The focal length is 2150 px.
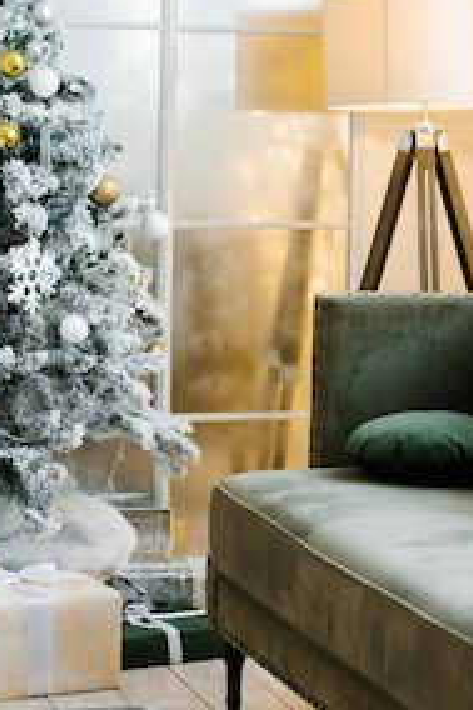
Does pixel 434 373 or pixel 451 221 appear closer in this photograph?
pixel 434 373

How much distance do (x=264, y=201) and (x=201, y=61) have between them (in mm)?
390

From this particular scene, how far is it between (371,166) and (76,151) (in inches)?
46.3

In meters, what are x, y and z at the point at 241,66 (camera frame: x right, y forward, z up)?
(0.01, 5.40, 0.73)

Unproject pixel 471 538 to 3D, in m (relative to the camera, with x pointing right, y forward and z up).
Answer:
(0.37, 3.36, -0.29)

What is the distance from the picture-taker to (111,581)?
4917 mm

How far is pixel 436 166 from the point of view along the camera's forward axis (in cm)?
499

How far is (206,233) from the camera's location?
17.8 ft

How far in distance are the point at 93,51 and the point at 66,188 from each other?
2.72 ft

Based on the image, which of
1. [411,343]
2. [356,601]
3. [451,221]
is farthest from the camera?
[451,221]

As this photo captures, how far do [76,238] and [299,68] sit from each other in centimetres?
115

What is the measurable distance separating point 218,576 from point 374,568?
0.87m

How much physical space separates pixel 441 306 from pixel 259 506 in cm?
62

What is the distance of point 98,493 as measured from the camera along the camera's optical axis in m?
5.36

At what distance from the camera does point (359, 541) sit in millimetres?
3413

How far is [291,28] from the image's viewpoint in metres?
5.43

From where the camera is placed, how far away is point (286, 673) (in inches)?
147

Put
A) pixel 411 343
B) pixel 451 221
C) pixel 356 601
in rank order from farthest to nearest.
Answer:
pixel 451 221 → pixel 411 343 → pixel 356 601

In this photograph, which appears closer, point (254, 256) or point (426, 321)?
point (426, 321)

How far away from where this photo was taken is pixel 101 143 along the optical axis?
4.59 metres

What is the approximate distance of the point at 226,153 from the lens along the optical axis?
5.41 metres

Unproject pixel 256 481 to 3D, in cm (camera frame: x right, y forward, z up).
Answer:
(4, 398, -23)

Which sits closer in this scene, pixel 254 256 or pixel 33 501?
pixel 33 501
